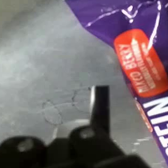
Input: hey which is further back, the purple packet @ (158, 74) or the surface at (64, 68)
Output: the surface at (64, 68)
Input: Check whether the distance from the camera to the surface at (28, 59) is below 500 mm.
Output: yes
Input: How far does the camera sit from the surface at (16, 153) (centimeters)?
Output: 12 cm
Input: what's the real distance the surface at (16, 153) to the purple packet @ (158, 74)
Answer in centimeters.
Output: 9 cm
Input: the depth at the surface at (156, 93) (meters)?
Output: 0.19 m
